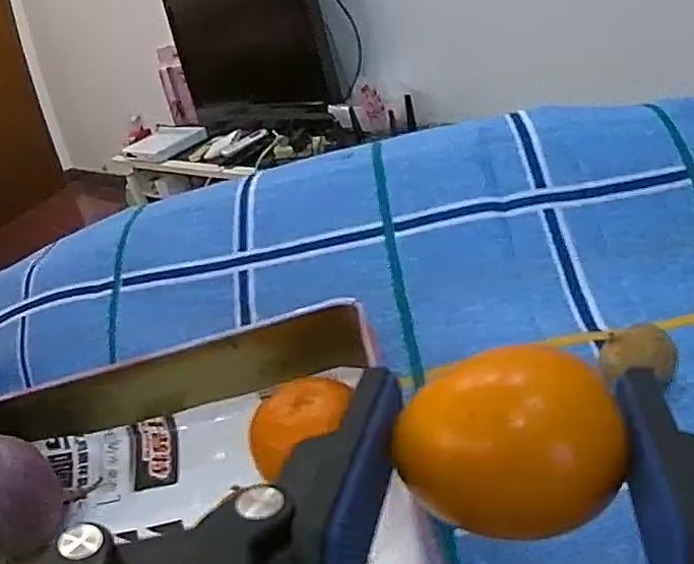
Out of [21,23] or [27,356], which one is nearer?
[27,356]

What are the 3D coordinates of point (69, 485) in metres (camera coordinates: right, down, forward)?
(-0.132, 0.092, 0.256)

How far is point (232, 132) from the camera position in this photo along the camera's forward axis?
2037 millimetres

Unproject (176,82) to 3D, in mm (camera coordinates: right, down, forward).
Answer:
(-691, -739, 2268)

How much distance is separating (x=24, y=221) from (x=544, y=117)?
4.14m

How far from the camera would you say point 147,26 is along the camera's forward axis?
245.7cm

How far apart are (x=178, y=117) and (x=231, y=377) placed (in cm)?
231.9

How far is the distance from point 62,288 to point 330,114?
1.37m

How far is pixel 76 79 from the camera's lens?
10.855 feet

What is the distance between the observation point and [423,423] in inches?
3.95

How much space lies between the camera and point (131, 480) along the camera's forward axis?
0.25 metres

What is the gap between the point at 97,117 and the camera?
3.31 m

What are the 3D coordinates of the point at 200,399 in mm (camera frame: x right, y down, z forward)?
(-66, 51, 265)

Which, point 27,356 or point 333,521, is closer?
point 333,521

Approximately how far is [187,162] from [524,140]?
5.921 ft

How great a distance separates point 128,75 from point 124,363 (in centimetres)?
289.9

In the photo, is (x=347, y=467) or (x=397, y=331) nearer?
(x=347, y=467)

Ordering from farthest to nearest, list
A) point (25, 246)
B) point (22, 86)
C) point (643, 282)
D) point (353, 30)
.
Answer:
point (22, 86) → point (25, 246) → point (353, 30) → point (643, 282)

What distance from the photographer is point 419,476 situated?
0.10m

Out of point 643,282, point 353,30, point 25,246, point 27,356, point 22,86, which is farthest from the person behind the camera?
point 22,86

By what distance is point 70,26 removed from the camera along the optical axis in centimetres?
306.4

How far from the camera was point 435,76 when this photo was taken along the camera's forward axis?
1559 millimetres

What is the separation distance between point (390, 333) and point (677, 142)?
0.569 ft
